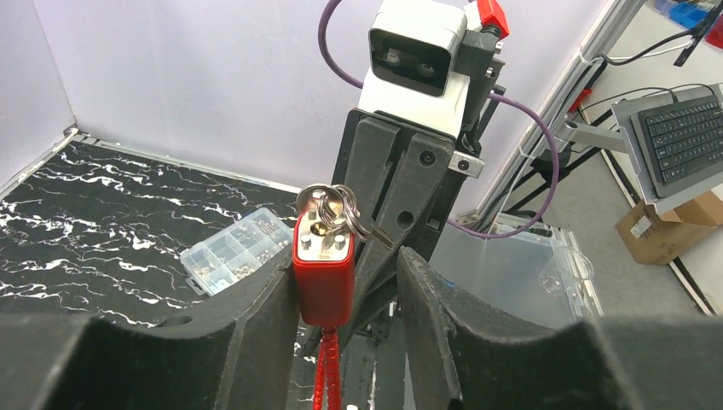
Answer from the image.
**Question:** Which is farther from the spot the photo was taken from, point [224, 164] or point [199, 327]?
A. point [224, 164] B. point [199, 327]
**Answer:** A

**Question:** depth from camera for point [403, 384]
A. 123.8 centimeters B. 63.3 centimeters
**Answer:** B

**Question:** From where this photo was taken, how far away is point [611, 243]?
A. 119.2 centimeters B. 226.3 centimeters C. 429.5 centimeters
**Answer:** B

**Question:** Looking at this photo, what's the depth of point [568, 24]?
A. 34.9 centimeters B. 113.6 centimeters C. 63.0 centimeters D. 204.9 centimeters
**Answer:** C

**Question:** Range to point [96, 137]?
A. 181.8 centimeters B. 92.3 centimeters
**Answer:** B

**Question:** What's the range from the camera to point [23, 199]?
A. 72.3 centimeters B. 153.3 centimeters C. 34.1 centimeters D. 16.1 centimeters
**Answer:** A

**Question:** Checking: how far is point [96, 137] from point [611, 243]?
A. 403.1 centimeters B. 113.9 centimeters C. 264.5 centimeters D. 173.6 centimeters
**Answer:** C

